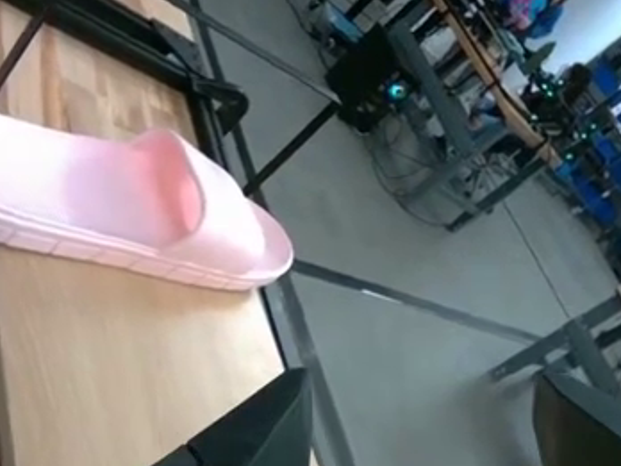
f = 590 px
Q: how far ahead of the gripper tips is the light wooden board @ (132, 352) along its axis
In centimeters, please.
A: 21.1 cm
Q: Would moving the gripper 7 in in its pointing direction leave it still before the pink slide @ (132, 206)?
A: yep
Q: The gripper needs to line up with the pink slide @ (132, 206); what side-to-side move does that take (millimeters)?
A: 170 mm left
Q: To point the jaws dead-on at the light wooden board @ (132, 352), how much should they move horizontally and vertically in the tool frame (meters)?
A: 0.157 m left, 0.096 m down
